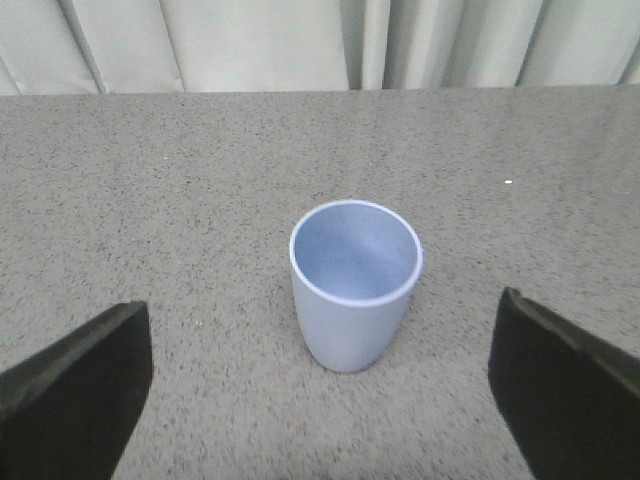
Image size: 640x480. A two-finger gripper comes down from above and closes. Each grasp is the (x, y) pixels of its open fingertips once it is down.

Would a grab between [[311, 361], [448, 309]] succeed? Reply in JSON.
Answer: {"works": false, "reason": "slips"}

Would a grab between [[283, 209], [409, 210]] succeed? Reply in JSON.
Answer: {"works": false, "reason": "misses"}

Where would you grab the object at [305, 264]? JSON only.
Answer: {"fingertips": [[281, 266], [424, 288]]}

